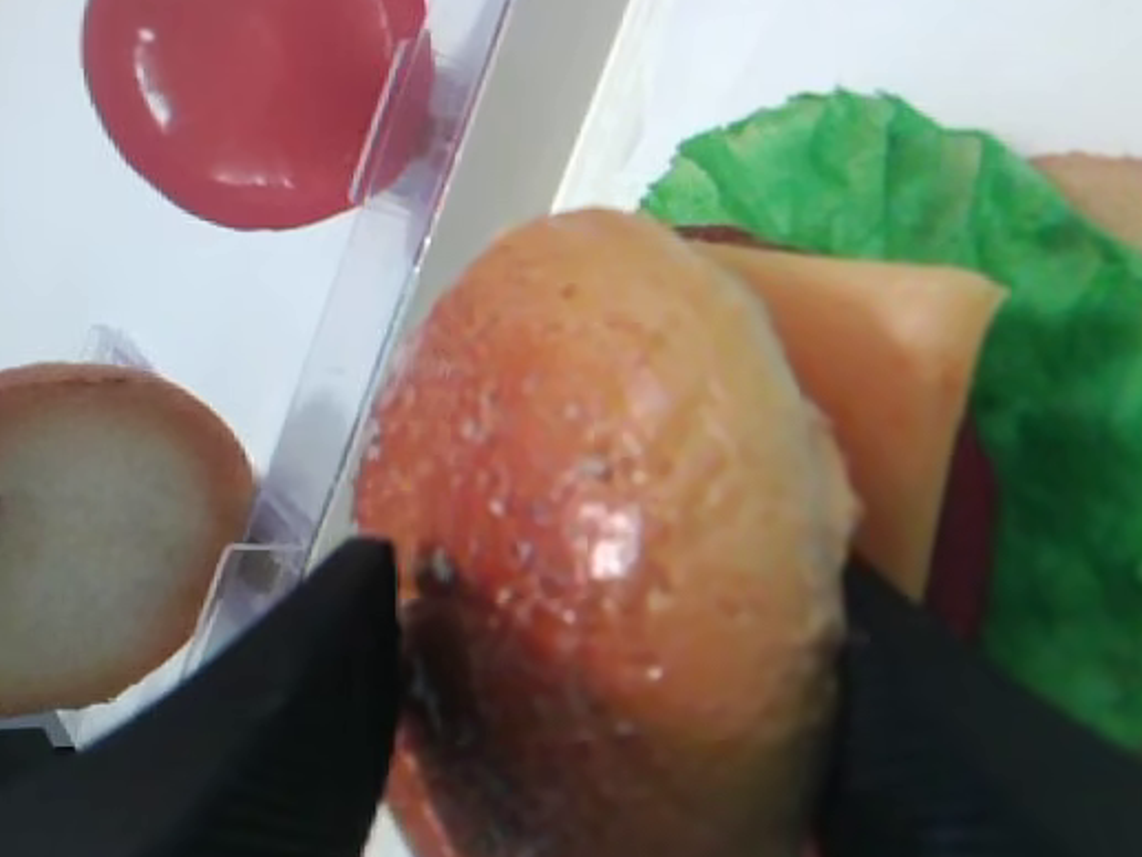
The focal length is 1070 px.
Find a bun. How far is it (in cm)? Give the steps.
Position in the image: (65, 504)
Endpoints: (67, 365), (67, 705)
Apparent size = 705 − 365 = 340 px
Physical size ≈ 8.5 cm
Distance from the camera = focal length × physical size / apparent size = 1070 × 8.5 / 340 = 26.8 cm
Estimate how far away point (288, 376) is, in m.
0.319
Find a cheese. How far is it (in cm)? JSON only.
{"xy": [884, 339], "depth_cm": 11.9}
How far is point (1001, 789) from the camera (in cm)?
7.1
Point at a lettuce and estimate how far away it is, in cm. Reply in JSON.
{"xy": [1101, 365], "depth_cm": 13.8}
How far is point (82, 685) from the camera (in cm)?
26.8
